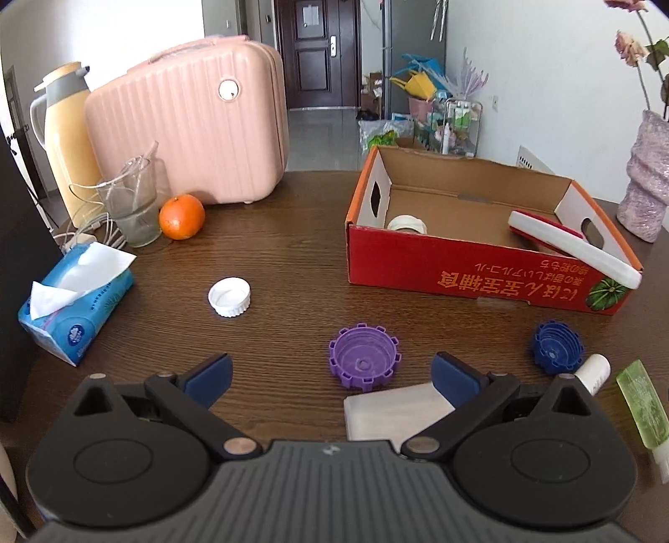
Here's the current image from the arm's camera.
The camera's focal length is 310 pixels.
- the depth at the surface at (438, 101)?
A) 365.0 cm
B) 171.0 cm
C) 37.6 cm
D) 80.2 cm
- B)
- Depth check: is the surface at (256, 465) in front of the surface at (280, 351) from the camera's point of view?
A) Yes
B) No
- A)
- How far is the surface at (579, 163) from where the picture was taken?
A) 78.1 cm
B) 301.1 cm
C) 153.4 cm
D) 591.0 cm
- A)
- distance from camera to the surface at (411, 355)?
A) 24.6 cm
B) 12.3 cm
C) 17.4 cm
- A)
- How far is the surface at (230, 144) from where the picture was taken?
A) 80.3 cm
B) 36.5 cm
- B)
